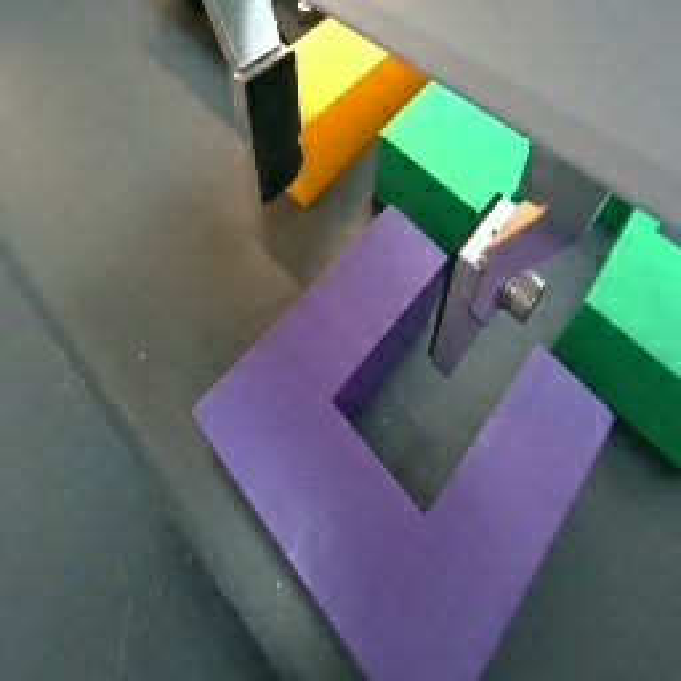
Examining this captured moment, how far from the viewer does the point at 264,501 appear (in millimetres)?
125

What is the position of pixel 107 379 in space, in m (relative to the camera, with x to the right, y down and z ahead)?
(-0.094, 0.012, 0.172)

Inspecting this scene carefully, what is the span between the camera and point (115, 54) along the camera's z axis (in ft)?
0.850

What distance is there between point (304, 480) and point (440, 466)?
0.060m

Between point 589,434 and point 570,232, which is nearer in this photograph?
point 570,232

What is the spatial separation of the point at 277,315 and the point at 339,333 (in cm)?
4.7

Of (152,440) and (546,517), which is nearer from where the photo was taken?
(546,517)

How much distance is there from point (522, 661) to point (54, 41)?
13.85 inches

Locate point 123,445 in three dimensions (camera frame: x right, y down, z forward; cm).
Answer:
(-7.6, 2.9, 15.0)

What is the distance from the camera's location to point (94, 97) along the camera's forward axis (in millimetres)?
243

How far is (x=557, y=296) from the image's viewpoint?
7.59 inches

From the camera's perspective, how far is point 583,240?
0.206 m

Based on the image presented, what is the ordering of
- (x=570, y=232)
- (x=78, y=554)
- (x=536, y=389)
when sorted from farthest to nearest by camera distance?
(x=536, y=389)
(x=78, y=554)
(x=570, y=232)

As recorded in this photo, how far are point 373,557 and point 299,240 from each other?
0.397 feet

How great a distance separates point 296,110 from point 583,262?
14.7cm

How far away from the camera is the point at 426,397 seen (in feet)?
0.563

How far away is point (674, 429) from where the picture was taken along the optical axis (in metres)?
0.154

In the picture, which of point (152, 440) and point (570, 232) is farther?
point (152, 440)

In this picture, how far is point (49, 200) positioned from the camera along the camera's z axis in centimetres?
21.0

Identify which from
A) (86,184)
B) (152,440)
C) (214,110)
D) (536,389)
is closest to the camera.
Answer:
(536,389)

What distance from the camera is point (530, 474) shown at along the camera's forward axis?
0.130 metres

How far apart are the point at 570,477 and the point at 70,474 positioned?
161 mm

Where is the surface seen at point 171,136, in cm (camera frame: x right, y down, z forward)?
(-9.0, -8.5, 23.0)
